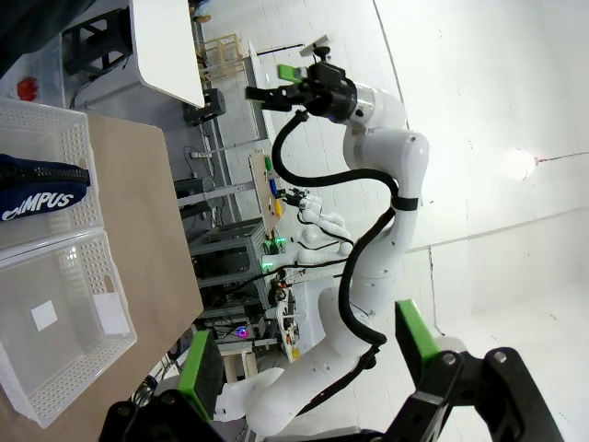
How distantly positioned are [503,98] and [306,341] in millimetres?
3508

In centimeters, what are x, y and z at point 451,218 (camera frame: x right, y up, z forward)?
(183.0, 9.0, 364.0)

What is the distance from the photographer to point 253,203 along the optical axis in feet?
12.806

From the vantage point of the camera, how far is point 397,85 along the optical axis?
3476 millimetres

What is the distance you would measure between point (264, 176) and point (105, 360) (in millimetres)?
2174

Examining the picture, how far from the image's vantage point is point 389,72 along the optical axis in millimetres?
3461

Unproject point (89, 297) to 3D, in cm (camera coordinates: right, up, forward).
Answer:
(-38.3, -13.3, 53.0)

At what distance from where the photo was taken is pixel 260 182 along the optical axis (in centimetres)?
242.7

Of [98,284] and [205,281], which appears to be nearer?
[98,284]

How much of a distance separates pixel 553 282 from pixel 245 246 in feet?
13.092

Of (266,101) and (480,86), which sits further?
(480,86)

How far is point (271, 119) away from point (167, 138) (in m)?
1.246

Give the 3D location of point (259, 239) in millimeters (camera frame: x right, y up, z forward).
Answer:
(-274, -101, 2489)

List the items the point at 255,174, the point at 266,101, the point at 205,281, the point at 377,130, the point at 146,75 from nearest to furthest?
the point at 266,101 < the point at 377,130 < the point at 146,75 < the point at 255,174 < the point at 205,281

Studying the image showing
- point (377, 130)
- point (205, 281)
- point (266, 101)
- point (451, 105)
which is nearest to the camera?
point (266, 101)

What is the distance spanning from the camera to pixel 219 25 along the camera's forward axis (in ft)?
12.001

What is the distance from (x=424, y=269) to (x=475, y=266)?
2.177 feet

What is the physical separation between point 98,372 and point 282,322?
199.2cm

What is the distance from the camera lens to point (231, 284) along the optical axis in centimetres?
267.8

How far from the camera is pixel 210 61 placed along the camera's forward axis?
3.740m

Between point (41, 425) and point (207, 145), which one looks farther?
point (207, 145)

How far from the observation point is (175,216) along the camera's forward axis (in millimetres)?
970

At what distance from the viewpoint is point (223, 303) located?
8.795ft
